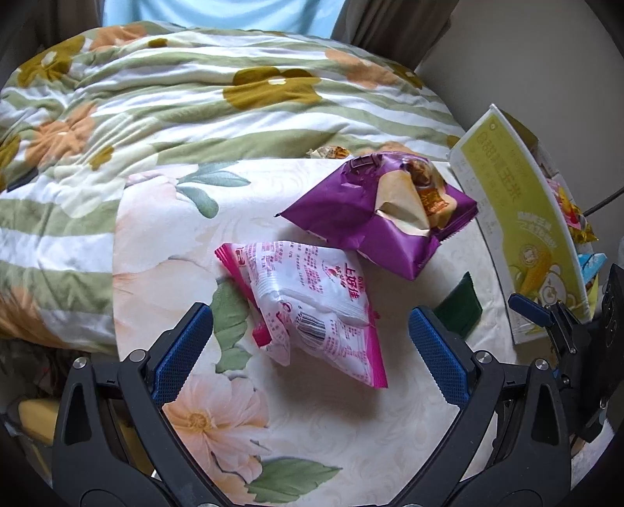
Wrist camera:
[INFO] distance from camera to the pink packet @ x=312, y=312: 12.1 centimeters.
[INFO] lens-to-point at x=487, y=87 distance: 73.2 centimeters.
[INFO] the point at x=344, y=73 to the pink packet @ x=312, y=312 straight line: 87.5 centimeters.
[INFO] depth of the point at x=364, y=268: 20.9 centimeters.
